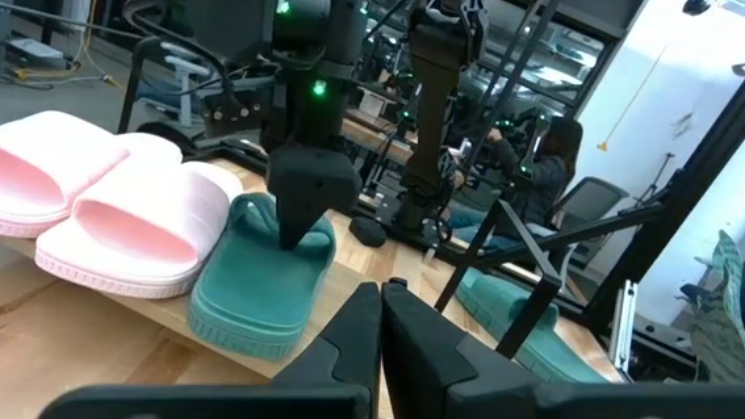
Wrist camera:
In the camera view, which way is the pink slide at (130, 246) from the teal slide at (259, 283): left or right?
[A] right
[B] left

[B]

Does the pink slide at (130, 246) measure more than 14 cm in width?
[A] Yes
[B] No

[B]

